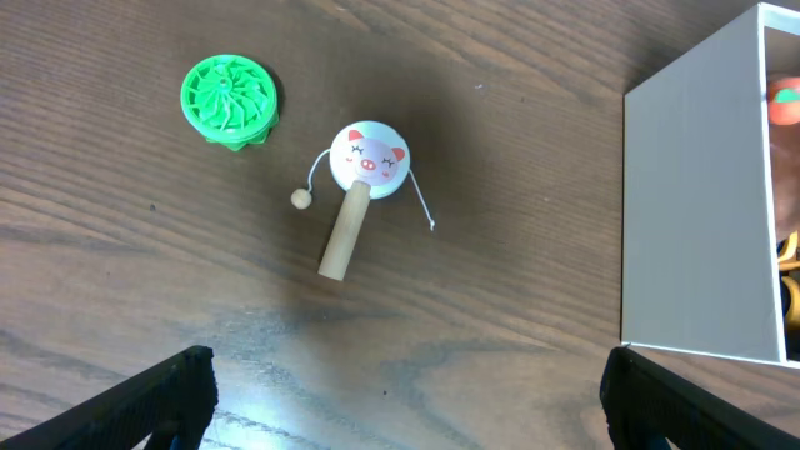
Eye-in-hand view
If the pig-faced rattle drum at pixel (370,156) were nudged slightly to the right from the camera's view, would the pig-faced rattle drum at pixel (370,156) and the green round toy at pixel (229,94) end up further apart or closer together?
Further apart
If a sheet were pulled sideways across the picture so it covered the pig-faced rattle drum at pixel (370,156) before the green round toy at pixel (229,94), which side would it come from, left or right?
Right
